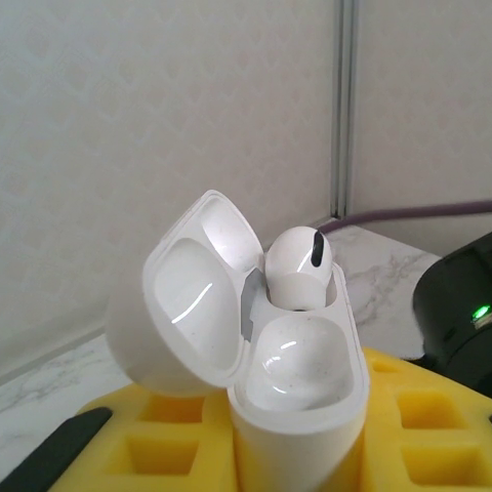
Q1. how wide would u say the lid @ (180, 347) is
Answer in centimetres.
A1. 2.2

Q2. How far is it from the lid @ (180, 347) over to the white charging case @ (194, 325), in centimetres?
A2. 0.6

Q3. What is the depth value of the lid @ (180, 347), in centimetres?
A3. 5.7

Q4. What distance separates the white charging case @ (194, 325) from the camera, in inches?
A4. 2.5

